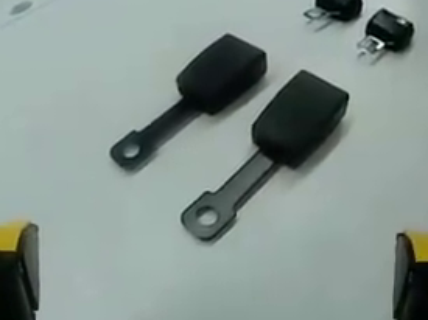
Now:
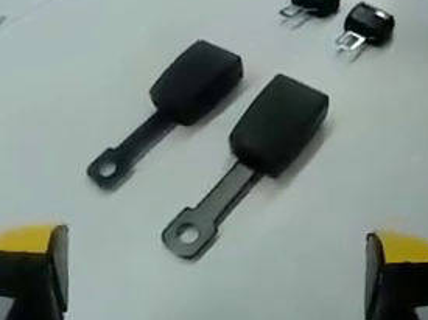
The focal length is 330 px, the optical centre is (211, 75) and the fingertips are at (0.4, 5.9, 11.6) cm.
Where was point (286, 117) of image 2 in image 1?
[307, 111]
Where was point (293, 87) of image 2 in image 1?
[315, 84]
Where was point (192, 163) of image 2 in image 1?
[214, 150]
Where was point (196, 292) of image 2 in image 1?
[213, 275]
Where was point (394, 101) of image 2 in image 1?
[411, 104]
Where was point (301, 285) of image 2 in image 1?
[316, 272]
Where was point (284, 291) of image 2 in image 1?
[299, 277]
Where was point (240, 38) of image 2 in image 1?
[265, 35]
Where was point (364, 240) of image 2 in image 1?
[395, 239]
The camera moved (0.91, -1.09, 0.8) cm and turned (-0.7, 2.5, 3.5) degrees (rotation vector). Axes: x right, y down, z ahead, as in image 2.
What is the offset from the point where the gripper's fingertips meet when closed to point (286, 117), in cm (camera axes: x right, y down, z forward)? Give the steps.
Match in image 1: (307, 111)
Lens distortion: small
With the camera's turn undone = (307, 111) rotated by (0.7, -2.5, -3.5) degrees = (293, 101)
Disparity in y = 101 - 117 = -16 px
Pixels from centre = 101 - 75 = 26 px
Depth = (focal length · move down - pixels from centre · move ahead) / disparity = (330 · (-1.09) - 26 · 0.8) / (-16) = (-359.7 - 20.8) / (-16) = -380.5 / (-16) = 23.8 cm
Right of the camera = (x - centre x) · depth / focal length = (286 - 211) · 23.8 / 330 = 5.4 cm
Down from the camera = (y - centre y) · depth / focal length = (117 - 75) · 23.8 / 330 = 3.0 cm
Offset = (right, down, depth) - fingertips = (5.4, 3.0, 23.8) - (0.4, 5.9, 11.6) = (5.0, -2.9, 12.2) cm
Would the fingertips close on that exact spot? no
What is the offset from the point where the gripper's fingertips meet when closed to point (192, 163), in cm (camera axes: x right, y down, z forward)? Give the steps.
Match in image 1: (214, 150)
Lens distortion: too large to triangulate
Depth ≈ 23.7 cm
Right of the camera ≈ -1.4 cm
Down from the camera ≈ 6.5 cm
Offset = (right, down, depth) - fingertips = (-1.4, 6.5, 23.7) - (0.4, 5.9, 11.6) = (-1.8, 0.6, 12.1) cm
Would the fingertips close on that exact spot? no
